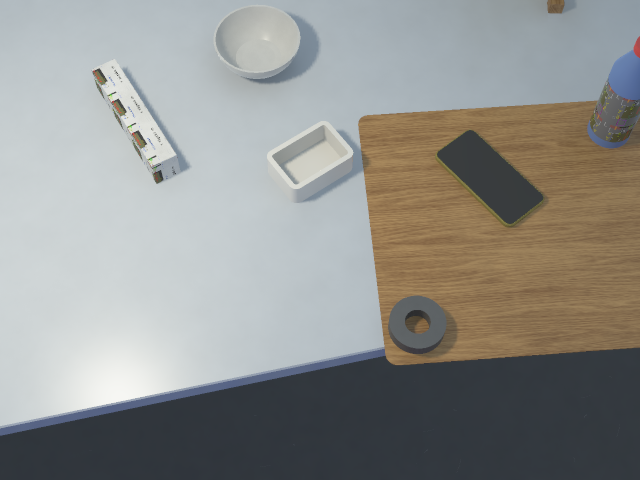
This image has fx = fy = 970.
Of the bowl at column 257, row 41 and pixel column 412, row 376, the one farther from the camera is pixel column 412, row 376.
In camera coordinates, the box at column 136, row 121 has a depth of 1.31 metres.
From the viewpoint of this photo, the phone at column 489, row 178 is 1.31 metres away.
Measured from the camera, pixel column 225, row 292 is 1.24 metres away.
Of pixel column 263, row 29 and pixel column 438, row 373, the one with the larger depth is pixel column 438, row 373.
